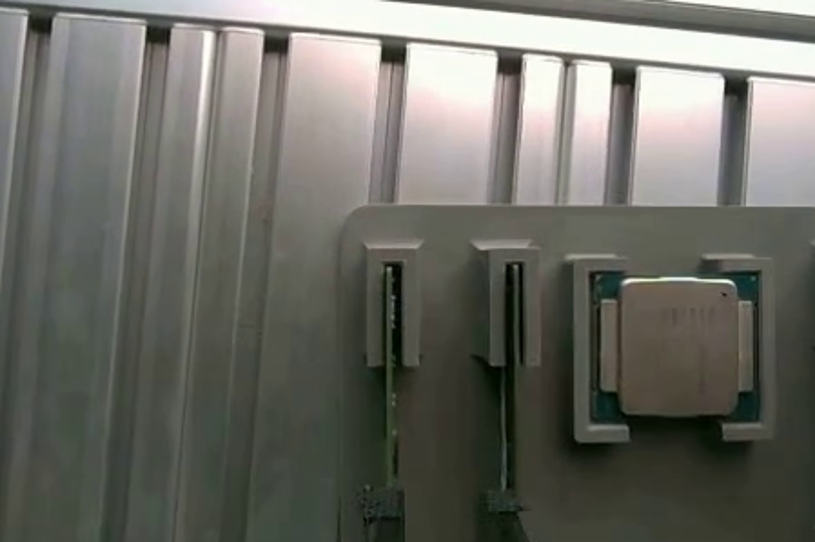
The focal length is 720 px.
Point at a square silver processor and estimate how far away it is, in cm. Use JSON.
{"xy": [679, 321], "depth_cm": 22.2}
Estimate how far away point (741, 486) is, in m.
0.236
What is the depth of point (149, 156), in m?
0.240
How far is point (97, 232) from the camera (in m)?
0.237
